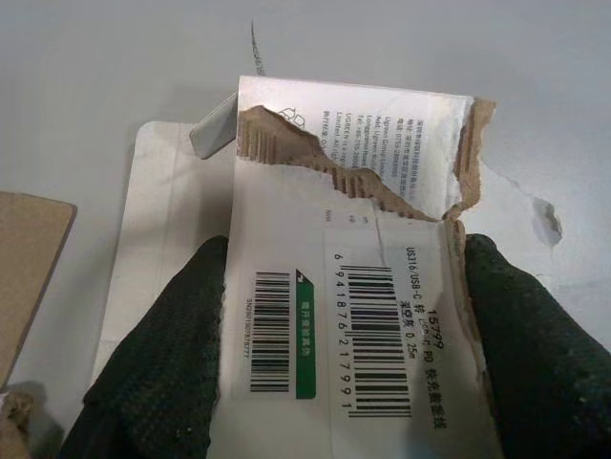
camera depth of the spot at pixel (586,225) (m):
0.120
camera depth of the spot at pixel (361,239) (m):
0.092
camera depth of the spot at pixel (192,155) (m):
0.118
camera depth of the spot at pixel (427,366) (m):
0.078
